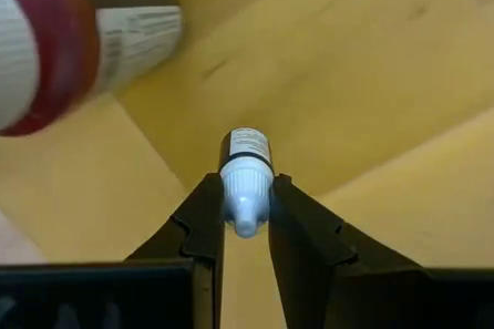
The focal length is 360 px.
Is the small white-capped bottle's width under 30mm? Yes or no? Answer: yes
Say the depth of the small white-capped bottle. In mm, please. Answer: 100mm
